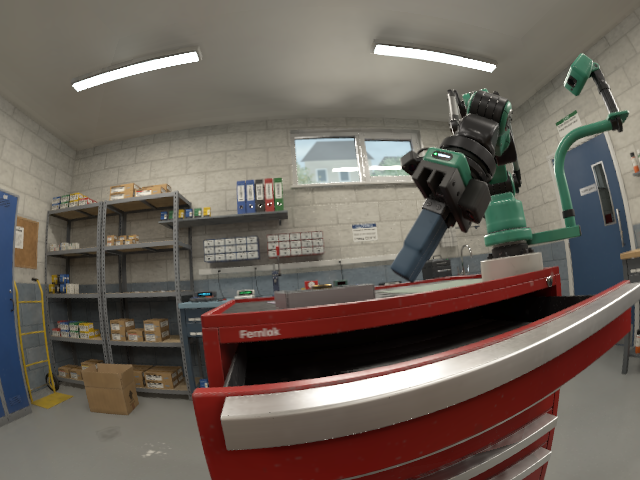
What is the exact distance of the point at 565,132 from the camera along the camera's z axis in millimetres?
2216

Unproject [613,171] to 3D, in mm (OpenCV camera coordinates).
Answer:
(2664, -622, 1704)

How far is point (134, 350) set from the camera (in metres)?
2.589

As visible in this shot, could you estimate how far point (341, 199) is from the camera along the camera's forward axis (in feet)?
9.984

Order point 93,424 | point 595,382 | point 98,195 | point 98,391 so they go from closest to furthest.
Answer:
point 595,382
point 93,424
point 98,391
point 98,195

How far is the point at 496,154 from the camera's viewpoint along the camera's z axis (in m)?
0.303

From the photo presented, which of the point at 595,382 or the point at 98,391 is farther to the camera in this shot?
the point at 98,391

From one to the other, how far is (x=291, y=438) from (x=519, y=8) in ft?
8.972

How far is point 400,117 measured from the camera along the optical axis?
324.5 centimetres

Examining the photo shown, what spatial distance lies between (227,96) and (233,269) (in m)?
1.692

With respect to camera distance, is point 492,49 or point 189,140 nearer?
point 492,49

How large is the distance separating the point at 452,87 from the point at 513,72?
697 millimetres

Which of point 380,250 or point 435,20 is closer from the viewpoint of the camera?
point 435,20

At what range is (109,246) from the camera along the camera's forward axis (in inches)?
91.49

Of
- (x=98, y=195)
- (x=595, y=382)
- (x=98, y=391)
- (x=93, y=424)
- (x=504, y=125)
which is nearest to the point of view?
(x=504, y=125)

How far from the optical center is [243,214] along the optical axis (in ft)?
8.593

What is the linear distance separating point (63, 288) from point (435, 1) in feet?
13.557

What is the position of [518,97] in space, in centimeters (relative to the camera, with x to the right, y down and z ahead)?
(231.6, -166.2, 265.0)

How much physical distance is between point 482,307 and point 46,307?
3.656 m

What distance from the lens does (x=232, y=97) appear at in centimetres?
258.0

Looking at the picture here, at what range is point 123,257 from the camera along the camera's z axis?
2.715 meters

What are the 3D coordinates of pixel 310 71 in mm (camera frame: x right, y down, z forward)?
(-84, -1489, 2339)

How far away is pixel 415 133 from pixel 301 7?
2.201m
